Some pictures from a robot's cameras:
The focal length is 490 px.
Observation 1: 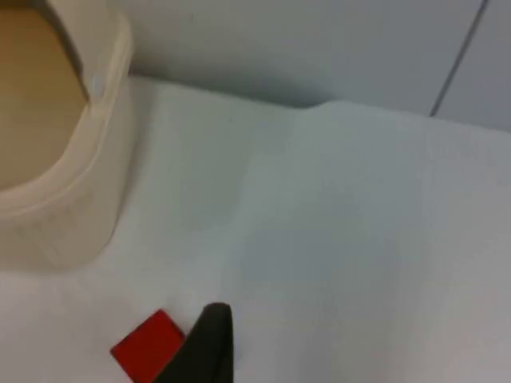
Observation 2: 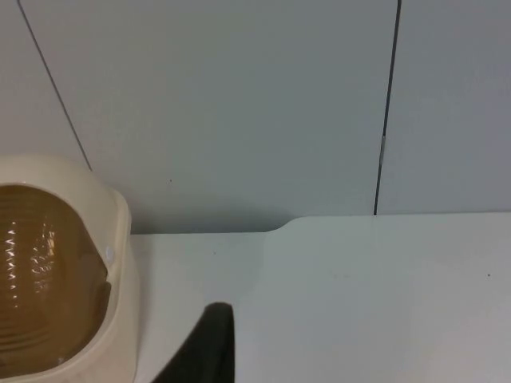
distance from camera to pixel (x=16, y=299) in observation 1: 43.7 cm
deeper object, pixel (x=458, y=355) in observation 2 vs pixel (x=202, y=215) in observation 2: Pixel (x=202, y=215) in observation 2
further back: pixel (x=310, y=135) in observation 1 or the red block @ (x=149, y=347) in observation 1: Pixel (x=310, y=135) in observation 1
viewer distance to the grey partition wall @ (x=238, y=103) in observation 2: 58.2 cm
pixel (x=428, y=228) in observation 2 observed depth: 68.5 cm
